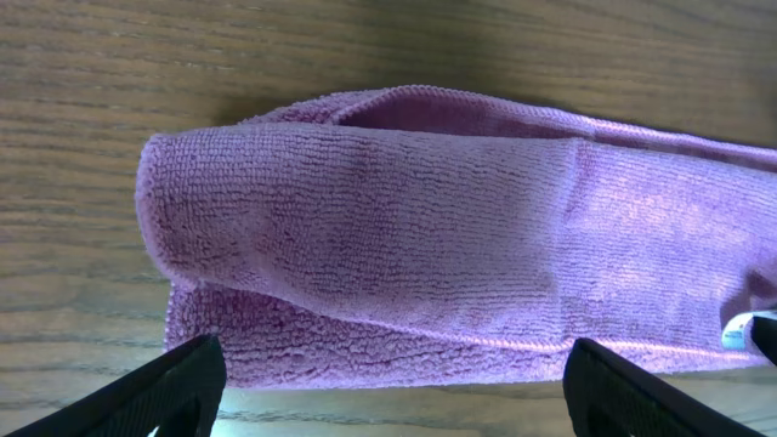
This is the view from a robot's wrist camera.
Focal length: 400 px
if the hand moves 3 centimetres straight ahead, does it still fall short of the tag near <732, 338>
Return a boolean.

True

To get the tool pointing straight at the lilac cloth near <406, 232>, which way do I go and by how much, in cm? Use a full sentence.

The offset is 0.6 centimetres to the right and 1.1 centimetres up.

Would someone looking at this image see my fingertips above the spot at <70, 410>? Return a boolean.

True.

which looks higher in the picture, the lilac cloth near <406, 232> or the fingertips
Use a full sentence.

In the picture, the lilac cloth near <406, 232> appears higher than the fingertips.

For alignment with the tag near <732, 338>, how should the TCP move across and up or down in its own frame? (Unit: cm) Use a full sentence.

It's 16.1 centimetres to the right and 5.9 centimetres down in the gripper's frame.

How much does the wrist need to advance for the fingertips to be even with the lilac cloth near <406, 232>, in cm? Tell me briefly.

It's 4.5 centimetres.

